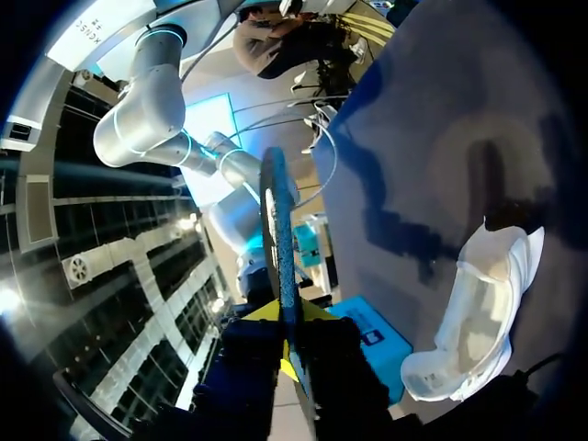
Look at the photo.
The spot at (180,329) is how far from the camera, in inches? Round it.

It's roughly 182 in from the lens.

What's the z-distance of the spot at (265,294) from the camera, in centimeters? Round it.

Approximately 22 cm.

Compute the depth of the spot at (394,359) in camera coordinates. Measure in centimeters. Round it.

Looks like 34 cm.

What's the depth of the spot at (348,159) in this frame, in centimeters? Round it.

Somewhere near 54 cm.

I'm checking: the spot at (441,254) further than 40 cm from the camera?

No

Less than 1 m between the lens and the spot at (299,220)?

No

